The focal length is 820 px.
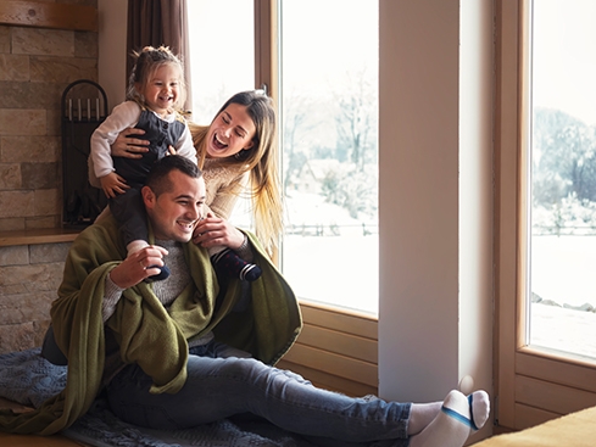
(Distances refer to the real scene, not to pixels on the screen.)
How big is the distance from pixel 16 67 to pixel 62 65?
0.90ft

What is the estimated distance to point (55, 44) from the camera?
4751 mm

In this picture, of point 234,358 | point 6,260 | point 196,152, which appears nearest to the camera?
point 234,358

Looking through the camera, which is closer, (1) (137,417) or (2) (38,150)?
(1) (137,417)

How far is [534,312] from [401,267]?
473 mm

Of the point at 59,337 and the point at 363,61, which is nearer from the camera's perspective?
the point at 59,337

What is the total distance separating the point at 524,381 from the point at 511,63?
1055 millimetres

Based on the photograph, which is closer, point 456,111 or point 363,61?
point 456,111

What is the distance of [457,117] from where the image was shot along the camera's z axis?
2674mm

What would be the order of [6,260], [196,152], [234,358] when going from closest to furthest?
[234,358] → [196,152] → [6,260]

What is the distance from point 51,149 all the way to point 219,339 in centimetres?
224

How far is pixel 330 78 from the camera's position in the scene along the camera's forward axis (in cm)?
349

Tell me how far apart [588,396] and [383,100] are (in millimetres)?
1200

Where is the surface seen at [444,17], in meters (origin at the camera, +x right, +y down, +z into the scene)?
(0.48, -0.68, 2.71)

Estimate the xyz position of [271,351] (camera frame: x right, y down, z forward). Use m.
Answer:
(-0.10, 0.47, 2.97)

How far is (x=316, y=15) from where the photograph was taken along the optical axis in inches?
139

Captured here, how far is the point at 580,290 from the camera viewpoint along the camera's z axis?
261cm

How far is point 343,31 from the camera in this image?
11.2 feet

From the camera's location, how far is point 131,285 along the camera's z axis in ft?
8.21

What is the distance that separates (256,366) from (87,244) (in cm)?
72

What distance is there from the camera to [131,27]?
426 centimetres

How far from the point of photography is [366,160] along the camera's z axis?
3.35m

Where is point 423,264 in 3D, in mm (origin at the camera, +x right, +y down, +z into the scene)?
(433, 143, 2826)
